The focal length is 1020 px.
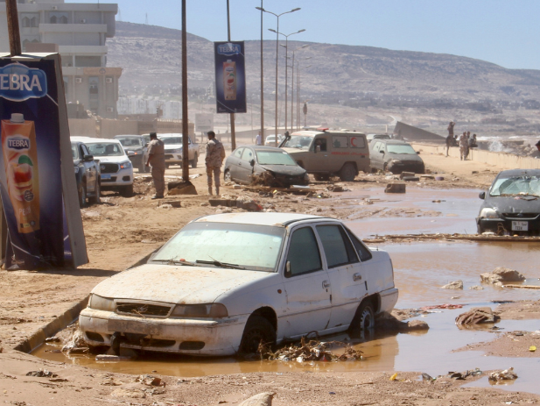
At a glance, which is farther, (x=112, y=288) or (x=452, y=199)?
(x=452, y=199)

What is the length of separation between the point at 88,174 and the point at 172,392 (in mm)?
17933

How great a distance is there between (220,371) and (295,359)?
0.83 m

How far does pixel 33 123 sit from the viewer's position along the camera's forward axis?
1354cm

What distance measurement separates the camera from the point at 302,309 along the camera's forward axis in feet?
31.6

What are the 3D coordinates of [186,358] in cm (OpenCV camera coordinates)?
(-74, 138, 910)

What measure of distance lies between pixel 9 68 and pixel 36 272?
106 inches

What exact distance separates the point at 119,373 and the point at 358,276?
302 centimetres

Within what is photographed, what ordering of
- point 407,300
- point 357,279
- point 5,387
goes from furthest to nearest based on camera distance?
1. point 407,300
2. point 357,279
3. point 5,387

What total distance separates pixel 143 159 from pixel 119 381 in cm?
3501

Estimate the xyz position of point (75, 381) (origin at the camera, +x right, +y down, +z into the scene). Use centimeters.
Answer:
(-150, 137, 795)

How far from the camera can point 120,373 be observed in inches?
332

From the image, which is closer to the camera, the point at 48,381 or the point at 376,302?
the point at 48,381

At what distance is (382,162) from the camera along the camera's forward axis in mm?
45345

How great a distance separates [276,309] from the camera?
366 inches

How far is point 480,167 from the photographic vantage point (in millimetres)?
53686

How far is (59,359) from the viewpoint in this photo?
362 inches

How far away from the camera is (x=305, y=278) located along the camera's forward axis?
9754 millimetres

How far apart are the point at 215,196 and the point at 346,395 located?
20.3 metres

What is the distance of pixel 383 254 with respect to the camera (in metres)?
11.2

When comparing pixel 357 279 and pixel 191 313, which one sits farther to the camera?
pixel 357 279

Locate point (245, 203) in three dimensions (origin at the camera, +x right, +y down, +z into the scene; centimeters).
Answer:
(-59, 0, 2495)

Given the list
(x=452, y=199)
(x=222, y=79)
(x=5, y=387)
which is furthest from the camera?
(x=222, y=79)
